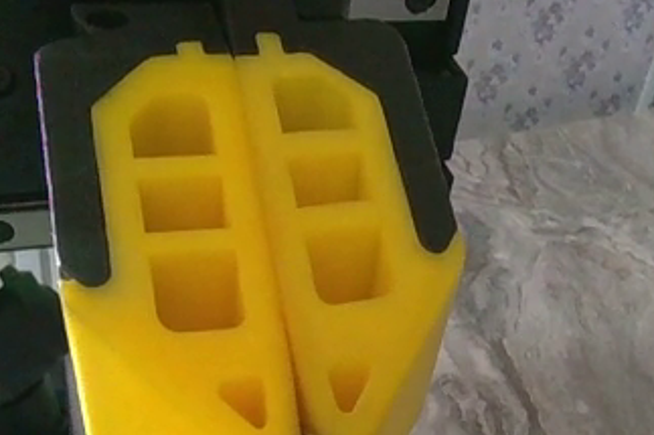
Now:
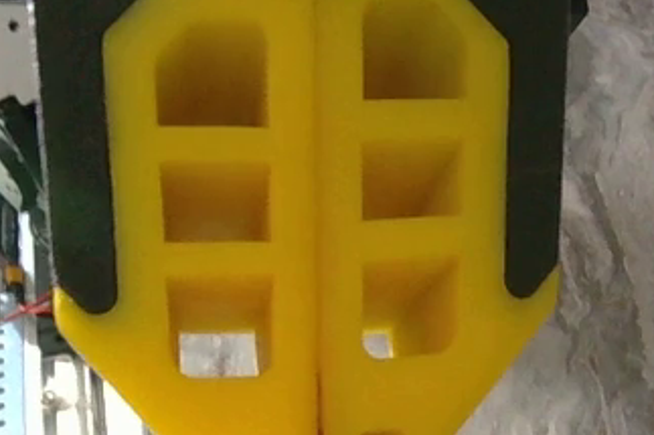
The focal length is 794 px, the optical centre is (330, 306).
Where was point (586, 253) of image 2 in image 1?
[502, 414]
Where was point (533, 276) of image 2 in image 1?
moved
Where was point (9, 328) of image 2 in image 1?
out of view
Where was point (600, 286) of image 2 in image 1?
out of view
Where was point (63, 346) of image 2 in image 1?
out of view
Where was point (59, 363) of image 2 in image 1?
out of view
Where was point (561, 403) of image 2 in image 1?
out of view
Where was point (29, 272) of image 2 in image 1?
out of view
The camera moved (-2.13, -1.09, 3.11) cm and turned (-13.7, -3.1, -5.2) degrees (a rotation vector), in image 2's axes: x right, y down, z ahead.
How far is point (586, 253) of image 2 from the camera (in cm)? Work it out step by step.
Match in image 1: (502, 414)
Lens distortion: small
Without the rotation = (502, 414) rotated by (13.7, 3.1, 5.2) degrees = (545, 241)
Shift in x = 545 - 586 = -41 px
Pixels from centre = 545 - 330 = 215 px
Depth = (focal length × move right - pixels from centre × move ahead) / shift = (794 × (-2.13) - 215 × 3.11) / (-41) = (-1691.22 - 668.65) / (-41) = -2359.87 / (-41) = 57.6 cm
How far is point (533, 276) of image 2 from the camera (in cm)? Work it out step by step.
Match in image 1: it moved, so can't triangulate
Depth ≈ 8.1 cm
